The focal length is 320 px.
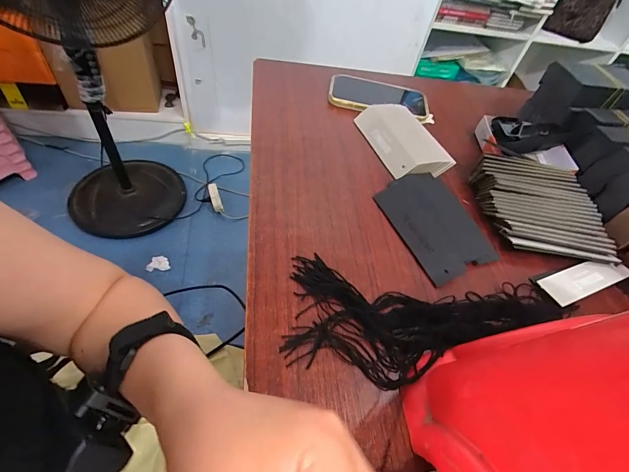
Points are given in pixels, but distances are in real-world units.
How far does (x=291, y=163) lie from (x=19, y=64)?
140.5 cm

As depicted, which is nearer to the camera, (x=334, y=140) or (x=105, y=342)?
(x=105, y=342)

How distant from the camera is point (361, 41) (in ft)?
3.47

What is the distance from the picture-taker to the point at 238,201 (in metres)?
1.38

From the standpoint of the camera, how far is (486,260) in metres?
0.34

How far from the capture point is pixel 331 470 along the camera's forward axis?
10.9 centimetres

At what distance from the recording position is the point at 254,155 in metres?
0.40

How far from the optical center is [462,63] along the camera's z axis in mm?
1323

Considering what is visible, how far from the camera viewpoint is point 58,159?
139.5 cm

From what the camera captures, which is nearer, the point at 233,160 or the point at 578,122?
the point at 578,122

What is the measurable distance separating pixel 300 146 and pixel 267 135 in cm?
4.6

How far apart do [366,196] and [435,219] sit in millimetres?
81

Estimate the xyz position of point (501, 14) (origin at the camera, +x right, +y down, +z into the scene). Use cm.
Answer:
(64.1, -75.9, 110.7)

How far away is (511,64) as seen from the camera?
1.34 m

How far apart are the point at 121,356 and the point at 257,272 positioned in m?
0.12

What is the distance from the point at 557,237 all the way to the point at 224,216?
1.13 meters

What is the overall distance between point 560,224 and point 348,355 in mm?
296

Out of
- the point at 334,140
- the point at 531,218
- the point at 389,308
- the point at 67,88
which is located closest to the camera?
the point at 389,308

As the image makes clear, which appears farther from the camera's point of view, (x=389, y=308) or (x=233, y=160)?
(x=233, y=160)

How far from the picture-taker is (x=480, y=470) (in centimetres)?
18.2

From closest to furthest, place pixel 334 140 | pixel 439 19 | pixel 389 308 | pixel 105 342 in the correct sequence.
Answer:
1. pixel 105 342
2. pixel 389 308
3. pixel 334 140
4. pixel 439 19

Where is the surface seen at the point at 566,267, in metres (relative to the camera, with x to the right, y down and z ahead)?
(0.276, 0.034, 0.353)

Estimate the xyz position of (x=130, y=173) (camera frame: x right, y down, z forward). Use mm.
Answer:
(-726, -246, 1278)
